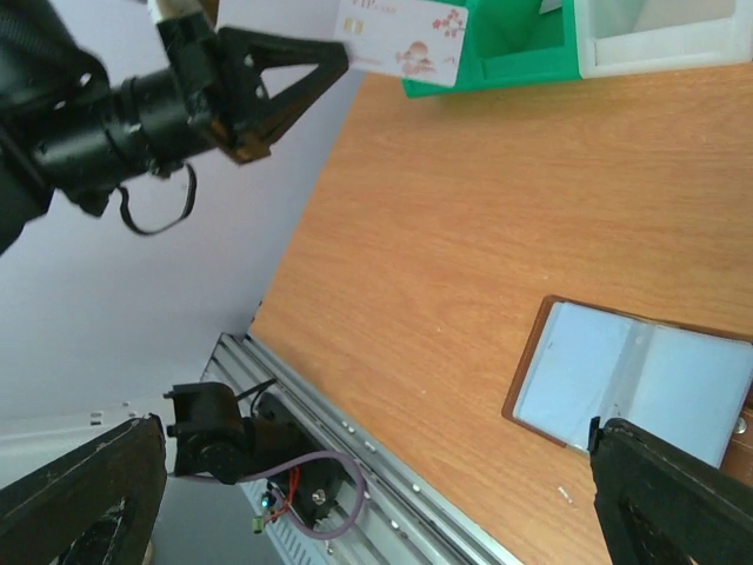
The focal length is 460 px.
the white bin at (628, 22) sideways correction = Right: 21.4 centimeters
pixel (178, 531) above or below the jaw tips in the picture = Below
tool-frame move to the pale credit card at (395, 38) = Right: 1.2 centimeters, up: 8.3 centimeters, forward: 27.5 centimeters
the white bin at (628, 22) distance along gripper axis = 37.8 centimeters
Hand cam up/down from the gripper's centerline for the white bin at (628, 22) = Up
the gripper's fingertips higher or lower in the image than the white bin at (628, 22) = Lower
